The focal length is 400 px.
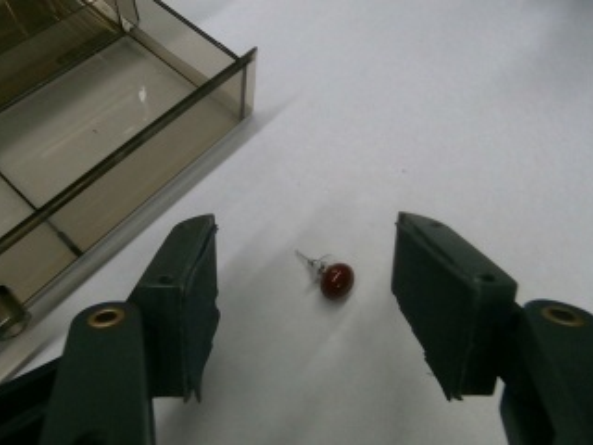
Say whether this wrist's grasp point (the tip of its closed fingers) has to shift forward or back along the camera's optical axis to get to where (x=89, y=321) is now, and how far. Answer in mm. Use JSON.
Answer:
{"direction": "back", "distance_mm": 55}

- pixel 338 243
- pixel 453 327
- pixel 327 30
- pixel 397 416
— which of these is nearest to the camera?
pixel 453 327

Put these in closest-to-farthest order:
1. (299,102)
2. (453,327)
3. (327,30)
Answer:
(453,327) → (299,102) → (327,30)

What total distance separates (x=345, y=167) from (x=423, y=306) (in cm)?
7.3

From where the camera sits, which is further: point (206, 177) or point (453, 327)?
point (206, 177)

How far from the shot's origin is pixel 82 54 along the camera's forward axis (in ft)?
0.488

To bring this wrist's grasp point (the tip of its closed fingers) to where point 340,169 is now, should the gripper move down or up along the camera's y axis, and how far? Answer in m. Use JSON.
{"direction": "up", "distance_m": 0.026}

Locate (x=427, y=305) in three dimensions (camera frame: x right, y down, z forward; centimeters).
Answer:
(2.6, 1.6, 8.2)

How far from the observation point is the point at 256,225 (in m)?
0.131

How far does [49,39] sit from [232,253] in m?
0.101

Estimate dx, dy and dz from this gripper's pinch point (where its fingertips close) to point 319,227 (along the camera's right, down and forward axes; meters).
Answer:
(0.007, -0.006, 0.020)

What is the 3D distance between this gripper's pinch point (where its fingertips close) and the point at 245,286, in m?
0.021

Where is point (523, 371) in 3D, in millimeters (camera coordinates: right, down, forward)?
(34, 23, 63)

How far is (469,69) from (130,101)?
0.140m

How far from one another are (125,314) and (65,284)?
0.222 ft

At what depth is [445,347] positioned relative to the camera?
76 millimetres

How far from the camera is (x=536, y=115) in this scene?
0.169m

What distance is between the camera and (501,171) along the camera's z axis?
0.504 ft

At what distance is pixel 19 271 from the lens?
0.096 metres

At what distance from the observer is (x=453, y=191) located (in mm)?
147

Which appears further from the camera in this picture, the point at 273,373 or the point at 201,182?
the point at 201,182

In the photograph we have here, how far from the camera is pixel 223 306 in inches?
4.65

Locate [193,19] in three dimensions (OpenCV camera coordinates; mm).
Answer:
(-45, -88, 171)

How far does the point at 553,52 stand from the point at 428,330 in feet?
0.551

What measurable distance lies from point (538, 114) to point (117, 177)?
0.531 ft

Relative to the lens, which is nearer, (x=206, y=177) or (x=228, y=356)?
(x=228, y=356)

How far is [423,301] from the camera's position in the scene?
83mm
